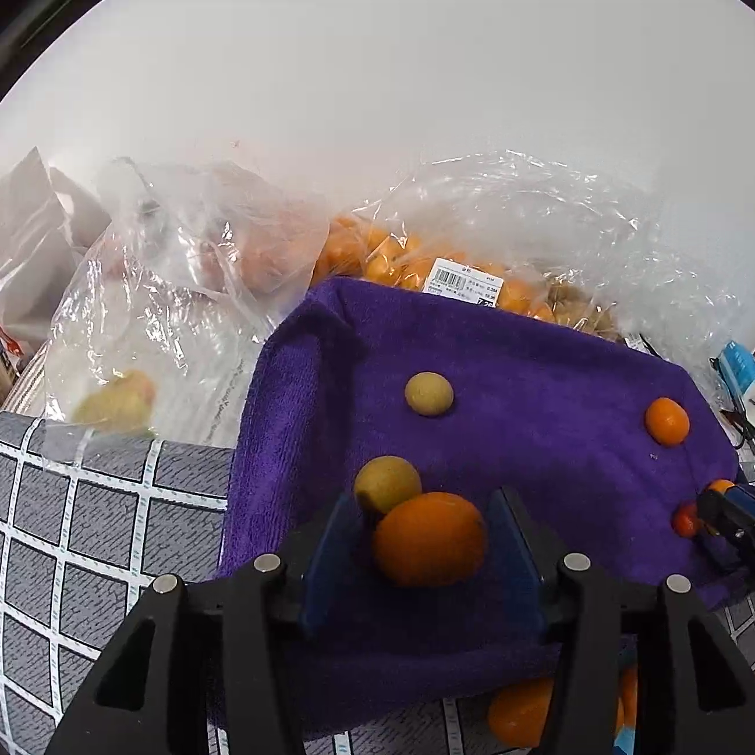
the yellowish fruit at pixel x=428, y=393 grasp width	2.5 cm.
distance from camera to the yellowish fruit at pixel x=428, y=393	18.2 cm.
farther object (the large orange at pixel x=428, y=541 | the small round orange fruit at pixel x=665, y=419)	The small round orange fruit.
